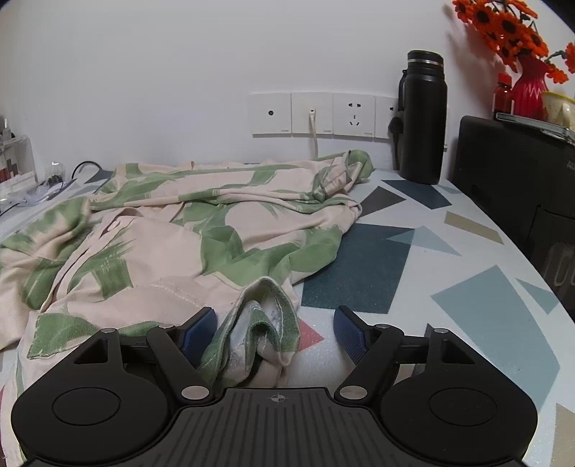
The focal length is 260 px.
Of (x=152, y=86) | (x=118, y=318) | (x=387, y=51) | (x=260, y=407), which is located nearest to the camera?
(x=260, y=407)

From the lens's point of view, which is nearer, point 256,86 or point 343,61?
point 343,61

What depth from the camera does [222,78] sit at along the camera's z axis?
19.31 inches

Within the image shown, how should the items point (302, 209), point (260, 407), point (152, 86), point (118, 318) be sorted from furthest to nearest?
point (152, 86), point (302, 209), point (118, 318), point (260, 407)

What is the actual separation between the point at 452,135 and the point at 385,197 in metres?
0.291

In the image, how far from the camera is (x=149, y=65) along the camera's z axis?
48.9 cm

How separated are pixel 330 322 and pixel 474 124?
46.9cm

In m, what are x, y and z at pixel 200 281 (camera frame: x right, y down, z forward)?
(-0.046, 0.020, 0.163)

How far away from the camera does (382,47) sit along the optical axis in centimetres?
39.3

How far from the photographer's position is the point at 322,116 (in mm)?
496

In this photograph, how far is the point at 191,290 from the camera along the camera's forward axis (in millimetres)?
151

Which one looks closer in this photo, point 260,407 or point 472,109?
point 260,407

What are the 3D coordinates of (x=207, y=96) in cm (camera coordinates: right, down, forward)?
(-15.0, -34.5, 51.7)

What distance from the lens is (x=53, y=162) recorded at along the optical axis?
68.1 centimetres

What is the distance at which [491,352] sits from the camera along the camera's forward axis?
12.6cm

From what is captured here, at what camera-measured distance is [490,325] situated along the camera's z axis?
146 mm

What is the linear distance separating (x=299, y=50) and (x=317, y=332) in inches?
20.90

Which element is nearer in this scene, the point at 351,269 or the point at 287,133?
the point at 351,269

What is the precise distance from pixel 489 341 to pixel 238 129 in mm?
576

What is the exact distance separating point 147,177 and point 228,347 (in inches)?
16.80

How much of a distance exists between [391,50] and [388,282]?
49.0cm

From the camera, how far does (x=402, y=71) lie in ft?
1.235

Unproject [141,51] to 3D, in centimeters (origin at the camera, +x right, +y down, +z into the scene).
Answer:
(-33.2, -49.5, 46.9)
